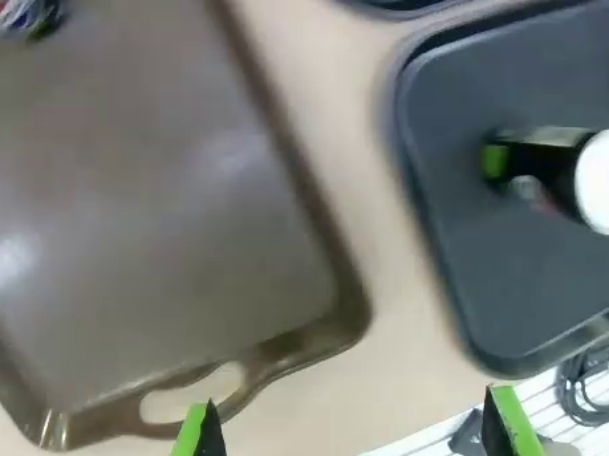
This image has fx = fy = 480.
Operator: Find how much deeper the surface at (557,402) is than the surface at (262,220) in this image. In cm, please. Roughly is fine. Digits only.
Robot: 23
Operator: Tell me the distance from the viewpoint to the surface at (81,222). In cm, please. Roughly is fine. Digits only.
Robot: 29
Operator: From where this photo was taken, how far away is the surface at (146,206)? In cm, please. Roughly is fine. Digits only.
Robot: 30
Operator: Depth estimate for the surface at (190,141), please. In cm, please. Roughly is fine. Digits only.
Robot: 29
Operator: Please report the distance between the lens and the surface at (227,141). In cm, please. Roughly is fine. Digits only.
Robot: 29
